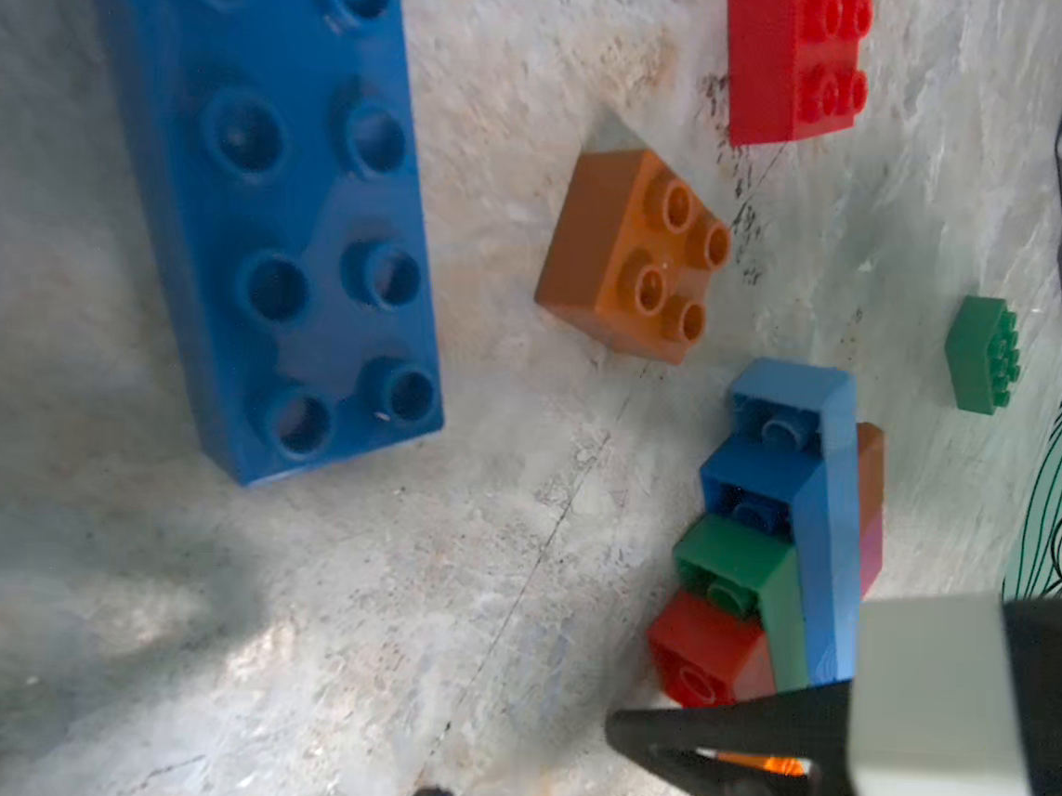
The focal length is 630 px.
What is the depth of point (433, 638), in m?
0.138
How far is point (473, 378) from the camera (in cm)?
12.9
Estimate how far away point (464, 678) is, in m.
0.147
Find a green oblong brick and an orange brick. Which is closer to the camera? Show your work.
Green oblong brick: pixel (726, 554), depth ≈ 19.0 cm
Orange brick: pixel (639, 245), depth ≈ 12.6 cm
Comparison: 12.6 < 19.0
Answer: orange brick
